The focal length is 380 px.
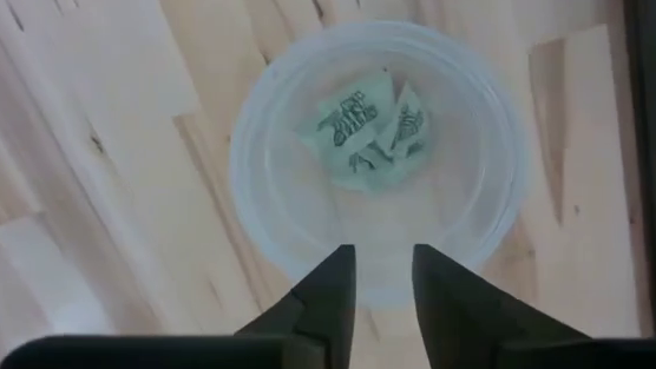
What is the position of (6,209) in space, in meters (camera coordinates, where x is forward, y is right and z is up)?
(0.253, -0.205, -0.016)

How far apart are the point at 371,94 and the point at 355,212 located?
0.068m

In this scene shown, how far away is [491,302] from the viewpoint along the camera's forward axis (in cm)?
6.8

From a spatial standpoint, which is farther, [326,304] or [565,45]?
[565,45]

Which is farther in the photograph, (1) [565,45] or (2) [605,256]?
(2) [605,256]

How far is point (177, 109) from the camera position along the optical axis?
0.723 ft

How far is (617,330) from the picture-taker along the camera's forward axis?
227 mm

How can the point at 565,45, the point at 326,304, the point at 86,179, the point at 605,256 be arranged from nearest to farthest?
the point at 326,304
the point at 565,45
the point at 605,256
the point at 86,179

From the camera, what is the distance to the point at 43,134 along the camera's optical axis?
0.770 feet

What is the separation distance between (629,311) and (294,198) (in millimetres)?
218

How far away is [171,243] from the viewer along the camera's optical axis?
24.6 centimetres

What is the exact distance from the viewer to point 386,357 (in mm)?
252

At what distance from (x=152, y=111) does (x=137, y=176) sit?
0.136 ft

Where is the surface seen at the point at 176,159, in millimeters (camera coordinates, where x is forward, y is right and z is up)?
(229, -89, 14)

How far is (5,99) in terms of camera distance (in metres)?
0.231

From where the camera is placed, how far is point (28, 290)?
10.60 inches

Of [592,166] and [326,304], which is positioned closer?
[326,304]

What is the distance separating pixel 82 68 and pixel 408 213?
0.202 metres

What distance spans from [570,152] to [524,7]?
0.080 m

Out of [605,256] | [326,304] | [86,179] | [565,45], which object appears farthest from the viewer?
[86,179]

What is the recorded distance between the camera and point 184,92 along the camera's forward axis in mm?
217

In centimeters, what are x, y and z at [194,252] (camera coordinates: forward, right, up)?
(24.6, -8.5, -4.4)

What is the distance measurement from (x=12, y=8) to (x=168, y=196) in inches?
4.98
